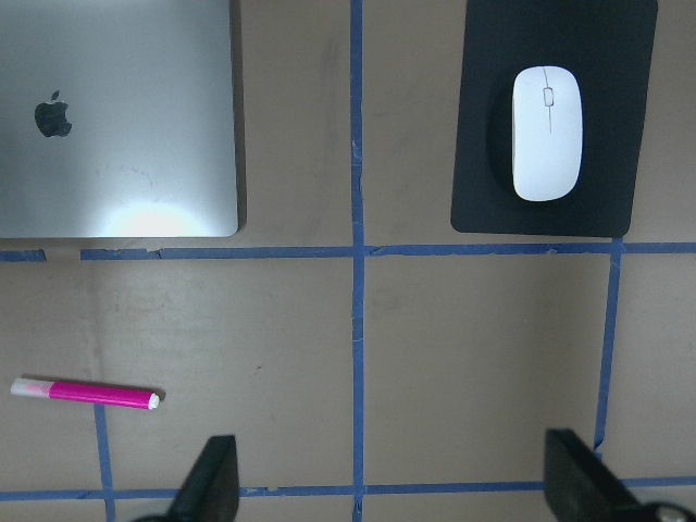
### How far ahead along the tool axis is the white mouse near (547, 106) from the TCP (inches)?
about 10.6 in

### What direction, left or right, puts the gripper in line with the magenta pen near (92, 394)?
left

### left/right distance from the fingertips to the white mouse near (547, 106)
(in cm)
right 15.0 cm

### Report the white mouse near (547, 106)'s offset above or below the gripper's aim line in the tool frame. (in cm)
up 16.2 cm

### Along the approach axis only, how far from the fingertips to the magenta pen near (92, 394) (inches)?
about 11.8 in

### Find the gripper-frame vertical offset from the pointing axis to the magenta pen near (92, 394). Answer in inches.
down 3.7 in

